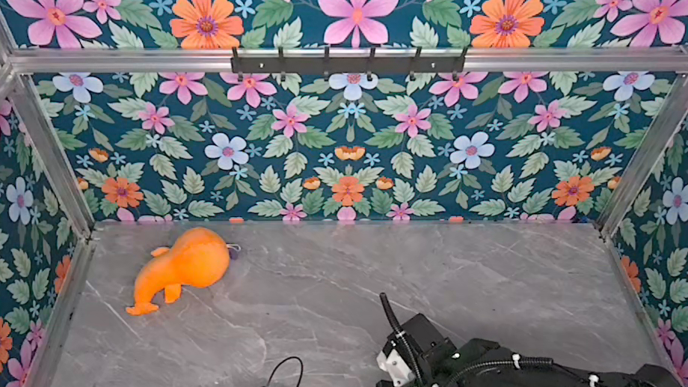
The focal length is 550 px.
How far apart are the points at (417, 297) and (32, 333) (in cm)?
76.5
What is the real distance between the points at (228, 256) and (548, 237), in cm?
69.8
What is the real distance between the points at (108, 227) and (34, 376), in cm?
36.3
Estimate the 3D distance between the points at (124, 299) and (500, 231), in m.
0.82
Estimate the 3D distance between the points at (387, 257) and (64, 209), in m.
0.71
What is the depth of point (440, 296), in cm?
110.4
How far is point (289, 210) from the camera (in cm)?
123.8
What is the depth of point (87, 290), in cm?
111.9
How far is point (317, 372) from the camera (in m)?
1.00
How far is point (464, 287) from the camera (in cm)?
113.1
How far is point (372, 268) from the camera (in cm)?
115.0
